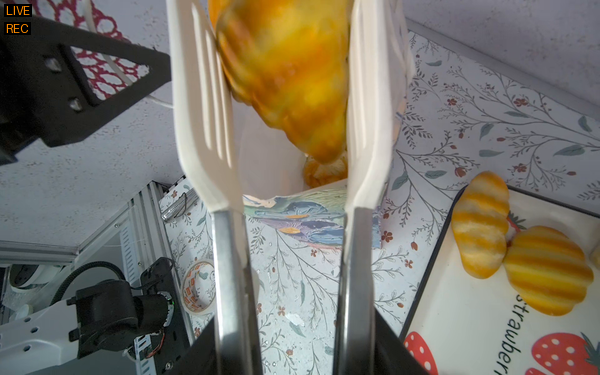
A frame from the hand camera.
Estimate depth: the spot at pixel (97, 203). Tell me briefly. Depth: 53.7 cm.
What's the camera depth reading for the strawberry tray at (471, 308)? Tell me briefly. Approximately 27.3 cm.
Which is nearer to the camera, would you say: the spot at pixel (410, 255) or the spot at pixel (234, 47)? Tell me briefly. the spot at pixel (234, 47)
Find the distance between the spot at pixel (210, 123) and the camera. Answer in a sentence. I'd say 7.2 cm.
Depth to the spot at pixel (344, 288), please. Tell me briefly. Roughly 6.3 cm from the viewpoint.
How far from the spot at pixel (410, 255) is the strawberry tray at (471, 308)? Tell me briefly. roughly 8.7 cm
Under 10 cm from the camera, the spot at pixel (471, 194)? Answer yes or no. no
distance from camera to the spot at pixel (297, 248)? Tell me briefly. 37.9 cm, roughly.
